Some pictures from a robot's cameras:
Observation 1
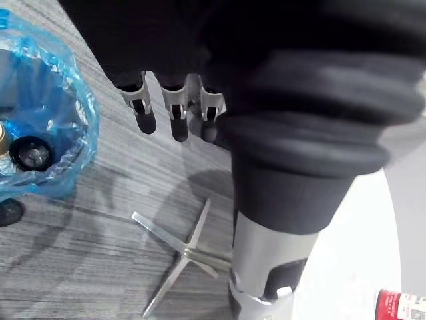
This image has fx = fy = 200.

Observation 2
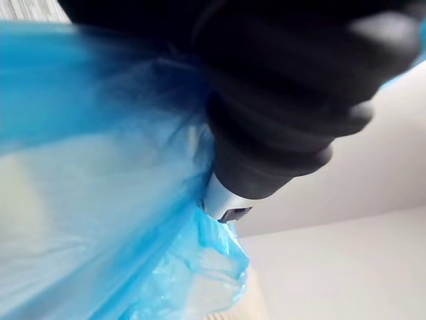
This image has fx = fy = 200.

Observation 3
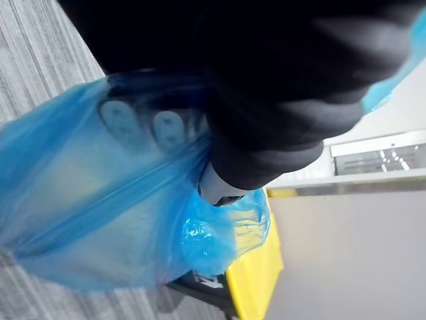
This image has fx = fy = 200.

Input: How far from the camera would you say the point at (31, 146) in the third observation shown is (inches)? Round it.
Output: 6 inches.
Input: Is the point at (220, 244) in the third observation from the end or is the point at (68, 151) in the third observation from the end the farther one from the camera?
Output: The point at (220, 244) in the third observation from the end.
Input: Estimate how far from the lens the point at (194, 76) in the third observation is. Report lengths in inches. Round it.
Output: 4 inches.
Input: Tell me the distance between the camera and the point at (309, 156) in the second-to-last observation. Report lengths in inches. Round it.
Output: 4 inches.
